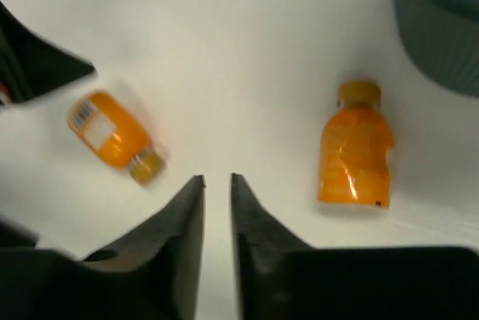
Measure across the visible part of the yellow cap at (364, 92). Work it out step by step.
Physical size ≈ 3.7 cm
Opposite edges: (339, 91), (380, 94)
Size in pixels = √((380 - 339)² + (94 - 91)²) = 41 px
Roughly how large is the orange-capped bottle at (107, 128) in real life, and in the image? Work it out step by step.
Physical size ≈ 12.3 cm
Opposite edges: (79, 100), (155, 176)
Size in pixels = √((155 - 79)² + (176 - 100)²) = 107 px
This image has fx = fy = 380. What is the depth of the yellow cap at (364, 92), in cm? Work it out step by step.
Depth = focal length · physical size / size in pixels = 380 · 3.7 / 41 = 34.3 cm
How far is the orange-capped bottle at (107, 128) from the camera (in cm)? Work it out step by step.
Depth = focal length · physical size / size in pixels = 380 · 12.3 / 107 = 43.7 cm
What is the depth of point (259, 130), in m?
0.414
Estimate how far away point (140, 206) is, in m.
0.463
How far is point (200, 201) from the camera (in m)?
0.126
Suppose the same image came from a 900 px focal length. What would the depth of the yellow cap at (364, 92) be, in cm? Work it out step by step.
Depth = focal length · physical size / size in pixels = 900 · 3.7 / 41 = 81.2 cm
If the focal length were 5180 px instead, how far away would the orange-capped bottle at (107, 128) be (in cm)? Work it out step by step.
Depth = focal length · physical size / size in pixels = 5180 · 12.3 / 107 = 595.5 cm
